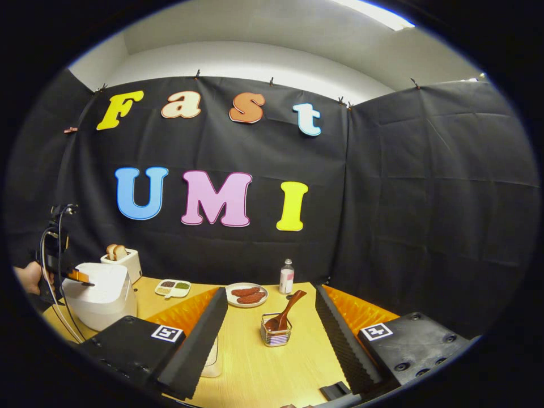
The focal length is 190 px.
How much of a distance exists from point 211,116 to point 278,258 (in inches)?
38.59

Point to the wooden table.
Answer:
(259, 368)

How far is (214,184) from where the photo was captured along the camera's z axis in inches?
34.80

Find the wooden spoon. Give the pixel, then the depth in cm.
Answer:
[286, 309], 43.0 cm

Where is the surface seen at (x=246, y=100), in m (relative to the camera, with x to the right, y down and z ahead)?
(-0.152, -0.706, 0.914)

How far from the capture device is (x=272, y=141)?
95.9 centimetres

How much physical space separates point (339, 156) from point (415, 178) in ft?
1.631

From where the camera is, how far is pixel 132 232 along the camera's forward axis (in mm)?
760

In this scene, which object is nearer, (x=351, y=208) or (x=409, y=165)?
(x=409, y=165)

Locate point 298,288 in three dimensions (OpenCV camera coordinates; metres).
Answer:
(0.131, 0.458, 0.783)

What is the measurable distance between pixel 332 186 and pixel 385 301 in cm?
83.5

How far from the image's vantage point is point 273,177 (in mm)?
963

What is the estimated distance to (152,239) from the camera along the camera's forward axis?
0.793m

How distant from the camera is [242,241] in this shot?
3.020 ft

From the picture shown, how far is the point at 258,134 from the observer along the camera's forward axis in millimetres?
941

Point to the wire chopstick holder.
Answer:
(274,336)

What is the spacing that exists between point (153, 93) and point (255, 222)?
1.141 meters

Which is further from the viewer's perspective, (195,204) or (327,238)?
(327,238)

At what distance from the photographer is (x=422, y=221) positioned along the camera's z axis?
0.665m

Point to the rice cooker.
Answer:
(103,291)
